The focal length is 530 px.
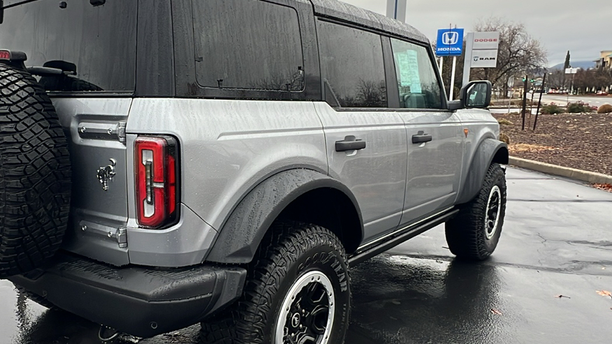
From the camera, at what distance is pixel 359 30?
3.45m

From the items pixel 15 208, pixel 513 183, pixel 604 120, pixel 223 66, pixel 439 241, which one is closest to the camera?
pixel 15 208

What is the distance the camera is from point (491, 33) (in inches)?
926

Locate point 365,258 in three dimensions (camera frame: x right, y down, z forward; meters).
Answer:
(0.36, 0.55, 3.39)

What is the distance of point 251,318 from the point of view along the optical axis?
88.4 inches

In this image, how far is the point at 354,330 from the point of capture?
3549 mm

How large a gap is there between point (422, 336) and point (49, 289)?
2.38m

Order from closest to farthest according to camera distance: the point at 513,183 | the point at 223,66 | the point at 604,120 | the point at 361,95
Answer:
1. the point at 223,66
2. the point at 361,95
3. the point at 513,183
4. the point at 604,120

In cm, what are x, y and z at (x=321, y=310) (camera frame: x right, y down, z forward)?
(7, 71, 272)

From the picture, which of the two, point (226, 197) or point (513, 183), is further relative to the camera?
point (513, 183)

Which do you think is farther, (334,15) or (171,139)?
(334,15)

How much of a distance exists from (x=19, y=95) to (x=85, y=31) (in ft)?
1.51

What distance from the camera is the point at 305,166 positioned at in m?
2.63

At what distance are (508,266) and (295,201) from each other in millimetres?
3202

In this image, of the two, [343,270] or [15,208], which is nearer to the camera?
[15,208]

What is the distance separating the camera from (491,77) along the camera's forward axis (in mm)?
52305

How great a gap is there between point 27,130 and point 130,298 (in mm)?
791

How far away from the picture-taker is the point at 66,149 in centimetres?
209

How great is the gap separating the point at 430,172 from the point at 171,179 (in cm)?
252

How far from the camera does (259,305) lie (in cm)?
226

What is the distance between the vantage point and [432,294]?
4.33 m

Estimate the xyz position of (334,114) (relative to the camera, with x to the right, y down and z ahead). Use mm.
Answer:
(143, -316, 2965)

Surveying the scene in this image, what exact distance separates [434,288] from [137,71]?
3.24 metres
